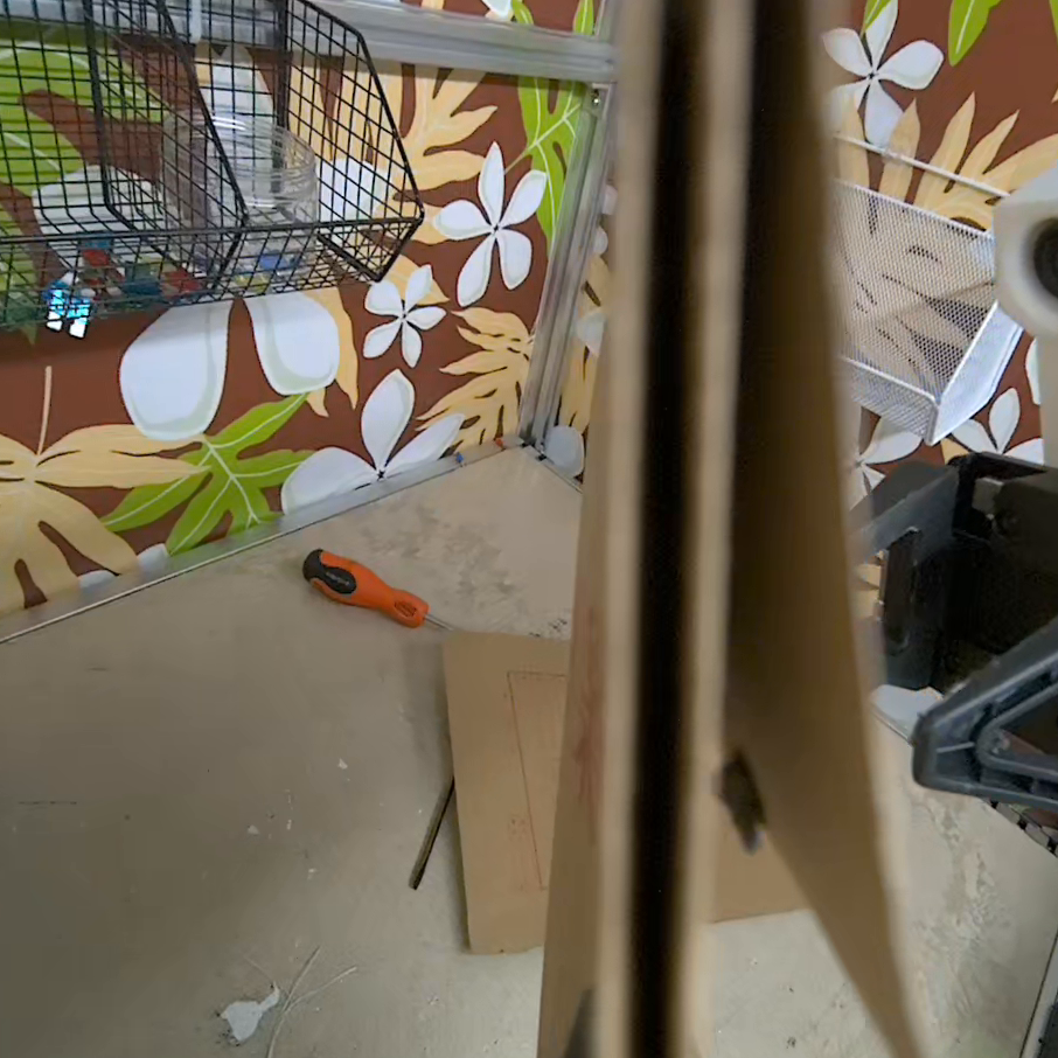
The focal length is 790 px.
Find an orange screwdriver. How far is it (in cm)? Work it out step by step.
Location: (338, 576)
Endpoints: (302, 566), (428, 610)
Apparent size = √((428 − 302)² + (610 − 566)²) = 133 px
Actual size ≈ 10.9 cm
Depth = focal length × actual size ÷ apparent size = 790 × 10.9 ÷ 133 = 64.7 cm
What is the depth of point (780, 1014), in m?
0.525
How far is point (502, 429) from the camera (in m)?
0.975
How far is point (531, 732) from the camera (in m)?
0.604
